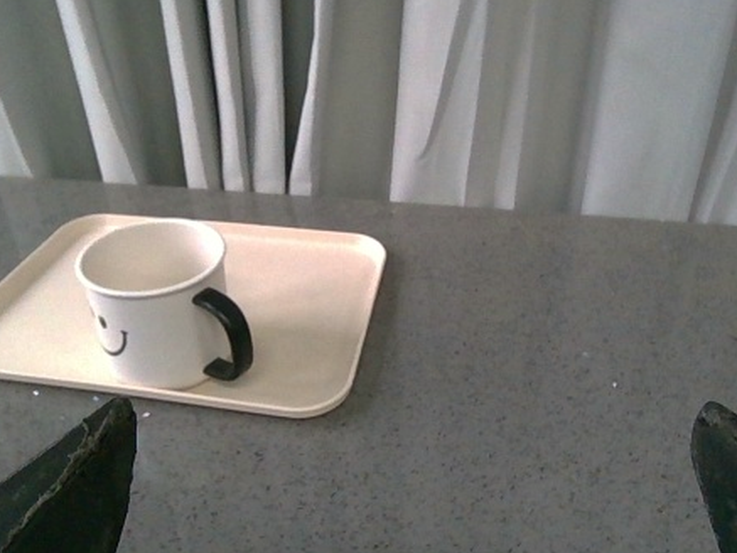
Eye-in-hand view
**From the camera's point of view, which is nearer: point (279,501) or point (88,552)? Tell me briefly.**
point (88,552)

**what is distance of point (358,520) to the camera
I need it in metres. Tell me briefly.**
Around 0.367 m.

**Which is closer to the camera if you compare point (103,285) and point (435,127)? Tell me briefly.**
Point (103,285).

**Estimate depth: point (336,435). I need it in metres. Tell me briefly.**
Estimated at 0.420 m.

